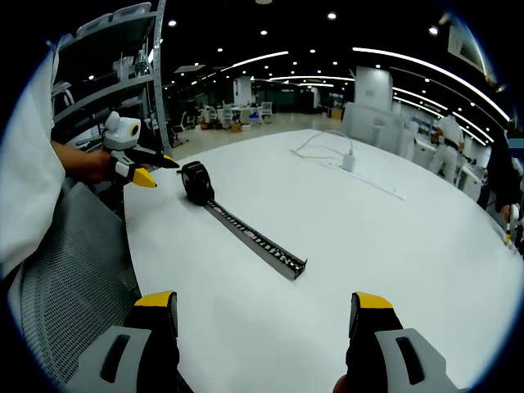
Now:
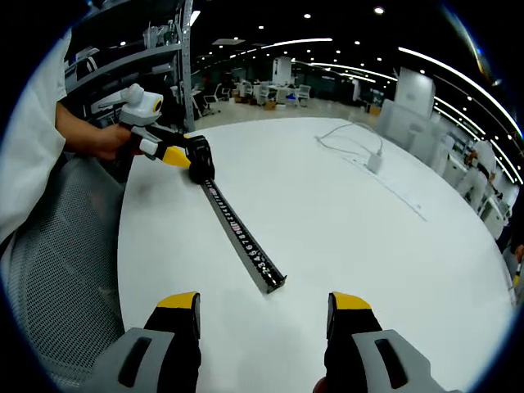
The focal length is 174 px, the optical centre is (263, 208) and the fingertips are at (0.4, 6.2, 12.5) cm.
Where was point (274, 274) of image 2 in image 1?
[295, 262]
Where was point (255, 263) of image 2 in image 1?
[277, 258]
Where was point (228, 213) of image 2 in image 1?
[239, 224]
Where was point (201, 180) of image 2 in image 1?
[203, 202]
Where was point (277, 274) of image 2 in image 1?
[297, 261]
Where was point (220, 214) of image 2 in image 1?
[232, 227]
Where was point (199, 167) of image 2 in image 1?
[199, 190]
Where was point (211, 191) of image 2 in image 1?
[216, 210]
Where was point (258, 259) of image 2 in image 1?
[278, 254]
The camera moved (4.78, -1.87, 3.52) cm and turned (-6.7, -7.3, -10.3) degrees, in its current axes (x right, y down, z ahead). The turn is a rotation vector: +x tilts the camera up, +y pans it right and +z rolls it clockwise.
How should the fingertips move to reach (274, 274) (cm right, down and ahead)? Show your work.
In image 1: (295, 262)
Lens distortion: small
Without the rotation = (295, 262) rotated by (6.7, 7.3, 10.3) degrees = (309, 248)
Parallax in x = 309 - 274 = 35 px
Pixels from centre = 309 - 263 = 46 px
Depth = (focal length × move right - pixels from centre × move ahead) / parallax = (174 × 4.78 - 46 × 3.52) / 35 = (831.72 - 161.92) / 35 = 669.8 / 35 = 19.1 cm
Right of the camera ≈ 1.2 cm
Down from the camera ≈ 7.7 cm
Offset = (right, down, depth) - fingertips = (1.2, 7.7, 19.1) - (0.4, 6.2, 12.5) = (0.8, 1.5, 6.6) cm
If I closed now, would that point be between the fingertips? no
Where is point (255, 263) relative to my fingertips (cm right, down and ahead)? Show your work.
In image 1: (277, 258)
Lens distortion: small
Without the rotation = (277, 258) rotated by (6.7, 7.3, 10.3) degrees = (292, 241)
Parallax in x = 292 - 255 = 37 px
Pixels from centre = 292 - 263 = 29 px
Depth = (focal length × move right - pixels from centre × move ahead) / parallax = (174 × 4.78 - 29 × 3.52) / 37 = (831.72 - 102.08) / 37 = 729.64 / 37 = 19.7 cm
Right of the camera ≈ -0.9 cm
Down from the camera ≈ 6.5 cm
Offset = (right, down, depth) - fingertips = (-0.9, 6.5, 19.7) - (0.4, 6.2, 12.5) = (-1.3, 0.3, 7.2) cm
If I closed now, would that point be between the fingertips? no
